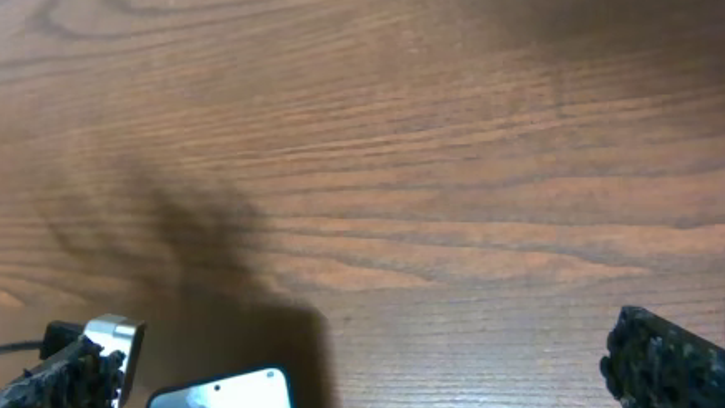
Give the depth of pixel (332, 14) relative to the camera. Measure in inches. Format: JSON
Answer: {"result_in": 13.8}
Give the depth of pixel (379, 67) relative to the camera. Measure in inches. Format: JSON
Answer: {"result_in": 13.2}
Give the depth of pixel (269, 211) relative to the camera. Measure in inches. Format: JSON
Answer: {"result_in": 13.9}
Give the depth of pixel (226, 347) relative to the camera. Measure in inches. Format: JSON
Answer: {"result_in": 14.0}
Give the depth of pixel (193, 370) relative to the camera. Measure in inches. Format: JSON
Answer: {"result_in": 14.3}
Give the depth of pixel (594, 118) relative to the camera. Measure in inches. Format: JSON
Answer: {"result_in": 11.3}
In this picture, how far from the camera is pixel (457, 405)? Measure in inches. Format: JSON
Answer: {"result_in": 11.7}
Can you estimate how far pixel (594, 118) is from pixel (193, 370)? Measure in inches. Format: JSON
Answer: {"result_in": 11.6}
